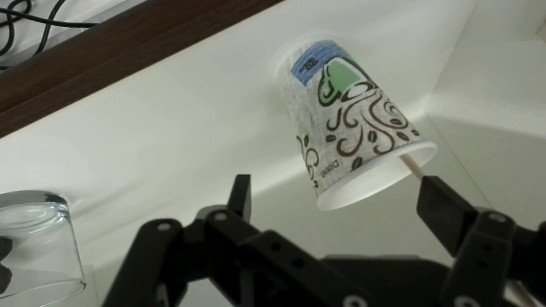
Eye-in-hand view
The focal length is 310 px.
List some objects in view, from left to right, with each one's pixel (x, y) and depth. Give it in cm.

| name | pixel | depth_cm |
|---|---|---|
| clear drinking glass | [40, 265] | 26.8 |
| paper coffee cup | [351, 138] | 19.5 |

